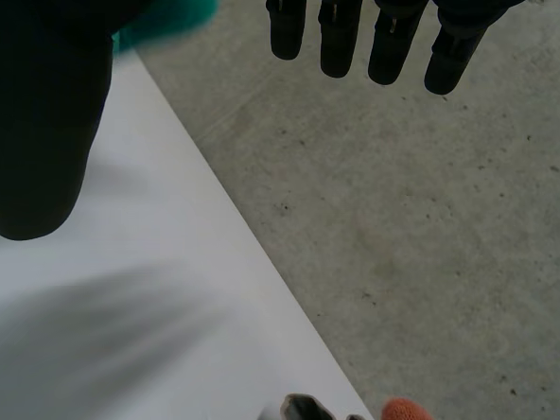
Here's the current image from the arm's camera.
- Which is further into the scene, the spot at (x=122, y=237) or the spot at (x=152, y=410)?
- the spot at (x=122, y=237)
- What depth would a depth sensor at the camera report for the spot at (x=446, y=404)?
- 60 cm
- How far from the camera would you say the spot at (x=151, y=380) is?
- 28 cm
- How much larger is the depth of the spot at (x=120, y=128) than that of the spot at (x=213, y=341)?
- 11 cm
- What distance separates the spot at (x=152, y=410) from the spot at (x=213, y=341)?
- 12 cm
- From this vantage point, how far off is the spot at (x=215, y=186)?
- 66 cm
